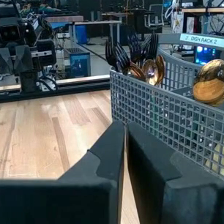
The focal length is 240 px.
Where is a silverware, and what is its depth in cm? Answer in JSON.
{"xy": [211, 81], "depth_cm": 29.4}
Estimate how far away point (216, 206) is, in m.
0.038
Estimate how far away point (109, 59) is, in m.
0.481
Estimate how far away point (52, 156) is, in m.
0.432
